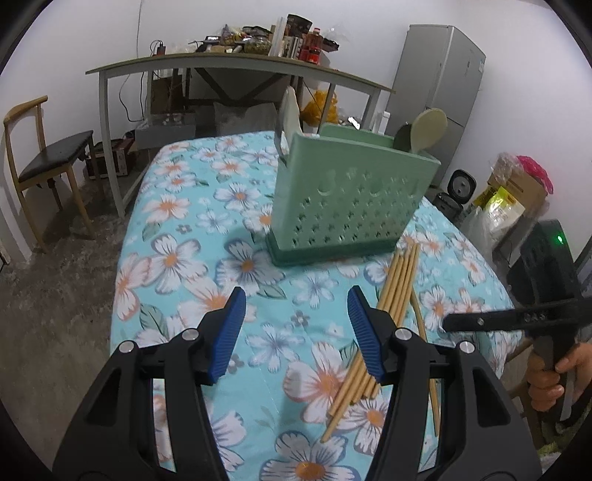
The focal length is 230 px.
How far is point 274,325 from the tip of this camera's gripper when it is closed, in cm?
7.3

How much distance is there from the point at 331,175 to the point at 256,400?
18.8cm

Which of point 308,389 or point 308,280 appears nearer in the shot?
point 308,389

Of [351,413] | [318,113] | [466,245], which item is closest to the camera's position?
[351,413]

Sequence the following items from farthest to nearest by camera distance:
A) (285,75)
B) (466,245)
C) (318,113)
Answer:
1. (318,113)
2. (285,75)
3. (466,245)

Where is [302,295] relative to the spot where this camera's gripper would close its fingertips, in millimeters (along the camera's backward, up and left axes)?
(-86, -23, -5)

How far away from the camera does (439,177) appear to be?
2009 mm

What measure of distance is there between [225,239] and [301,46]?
1.174 meters

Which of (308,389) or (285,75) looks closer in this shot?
(308,389)

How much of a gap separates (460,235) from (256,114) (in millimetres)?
1209

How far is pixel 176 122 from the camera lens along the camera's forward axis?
837 mm

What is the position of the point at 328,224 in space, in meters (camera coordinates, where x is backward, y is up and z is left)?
(-0.227, 0.012, -0.031)

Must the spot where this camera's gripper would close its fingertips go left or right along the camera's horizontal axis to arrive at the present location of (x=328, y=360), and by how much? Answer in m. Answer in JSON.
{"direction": "right", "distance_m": 0.026}

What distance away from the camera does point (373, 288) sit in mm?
237

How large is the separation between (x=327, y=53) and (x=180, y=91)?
129.6 centimetres

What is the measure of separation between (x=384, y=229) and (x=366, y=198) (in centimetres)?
6.9

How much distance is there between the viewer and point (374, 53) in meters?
1.576

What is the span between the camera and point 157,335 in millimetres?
147

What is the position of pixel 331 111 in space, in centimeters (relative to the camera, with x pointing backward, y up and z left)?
(-162.6, 99.4, -27.2)

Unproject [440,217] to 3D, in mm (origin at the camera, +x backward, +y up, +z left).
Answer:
(-412, 39, -303)

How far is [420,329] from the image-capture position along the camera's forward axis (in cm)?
20.3

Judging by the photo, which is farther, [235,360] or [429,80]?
[429,80]

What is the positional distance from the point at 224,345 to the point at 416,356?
2.75 inches

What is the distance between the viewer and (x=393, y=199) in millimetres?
238

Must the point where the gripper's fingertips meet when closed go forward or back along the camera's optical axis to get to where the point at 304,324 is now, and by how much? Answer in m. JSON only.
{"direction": "forward", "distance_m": 0.061}

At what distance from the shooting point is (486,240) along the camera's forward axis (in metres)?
0.996

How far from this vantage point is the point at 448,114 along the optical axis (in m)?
1.484
